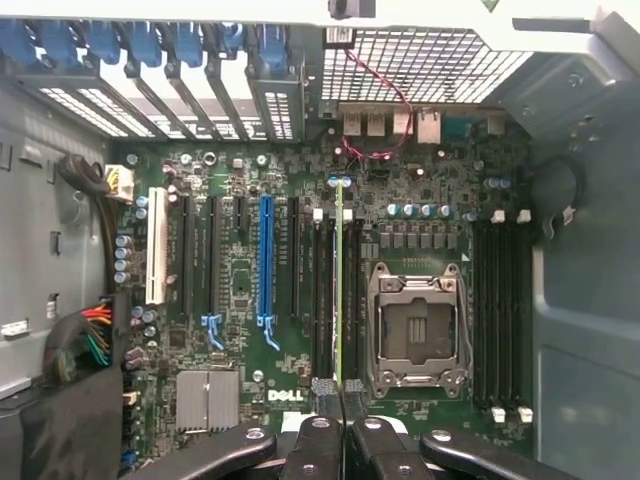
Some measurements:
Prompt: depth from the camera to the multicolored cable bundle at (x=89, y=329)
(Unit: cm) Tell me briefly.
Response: Maybe 25.1 cm.

